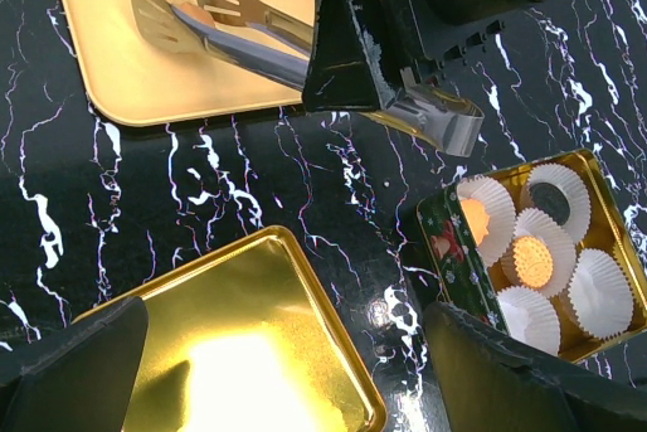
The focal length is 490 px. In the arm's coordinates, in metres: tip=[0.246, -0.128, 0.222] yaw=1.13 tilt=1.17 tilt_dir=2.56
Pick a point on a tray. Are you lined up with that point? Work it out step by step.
Tray: pixel (170, 88)
Going straight down, the gripper lands at: (192, 355)
Gap right in the picture ≈ -0.033 m
Gap up in the picture ≈ 0.202 m
Picture right, in the arm's axes = (cos(yaw), sin(yaw)) = (cos(1.13), sin(1.13)) = (0.427, 0.904)
Picture up, in the arm's axes = (-sin(yaw), cos(yaw)) = (-0.904, 0.427)
Move = gap right × picture right + gap up × picture up = -0.033 × (0.427, 0.904) + 0.202 × (-0.904, 0.427) = (-0.197, 0.056) m
New position = tip + move = (0.246, -0.128) + (-0.197, 0.056) = (0.049, -0.072) m
Distance to move = √((-0.197)² + 0.056²) = 0.205 m
Lined up (within 0.02 m)? 0.205 ≥ 0.02, so no
